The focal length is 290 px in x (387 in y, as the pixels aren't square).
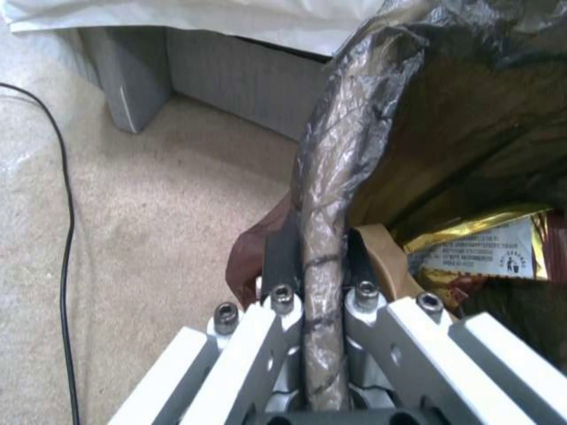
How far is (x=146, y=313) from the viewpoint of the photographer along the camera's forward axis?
0.437m

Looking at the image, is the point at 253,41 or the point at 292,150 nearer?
the point at 253,41

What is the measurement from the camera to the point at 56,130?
0.615 metres

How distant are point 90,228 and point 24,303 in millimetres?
122

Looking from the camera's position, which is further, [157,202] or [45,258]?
[157,202]

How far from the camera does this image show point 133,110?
2.020ft

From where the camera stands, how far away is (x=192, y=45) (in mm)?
629

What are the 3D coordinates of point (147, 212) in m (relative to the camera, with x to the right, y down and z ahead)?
(-0.251, -0.005, 0.536)

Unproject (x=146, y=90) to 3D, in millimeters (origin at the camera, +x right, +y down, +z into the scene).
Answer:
(-299, -207, 630)

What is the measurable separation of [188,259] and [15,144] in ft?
1.389

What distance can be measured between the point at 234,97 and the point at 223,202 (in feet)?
0.685

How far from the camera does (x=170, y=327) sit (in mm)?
431

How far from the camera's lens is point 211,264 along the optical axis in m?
0.496

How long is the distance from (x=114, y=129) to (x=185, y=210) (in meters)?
0.257

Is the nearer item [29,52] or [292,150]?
[292,150]

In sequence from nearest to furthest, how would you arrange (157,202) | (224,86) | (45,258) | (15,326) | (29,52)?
(15,326) < (45,258) < (157,202) < (224,86) < (29,52)

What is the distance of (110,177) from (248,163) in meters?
0.277

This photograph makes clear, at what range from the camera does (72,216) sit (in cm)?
46.0

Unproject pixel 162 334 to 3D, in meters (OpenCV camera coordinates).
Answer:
(-0.176, 0.132, 0.424)

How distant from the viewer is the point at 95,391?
37.7cm

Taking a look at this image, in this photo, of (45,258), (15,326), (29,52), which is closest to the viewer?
(15,326)

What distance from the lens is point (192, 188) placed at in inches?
22.94

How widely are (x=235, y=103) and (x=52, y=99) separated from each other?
0.433 meters
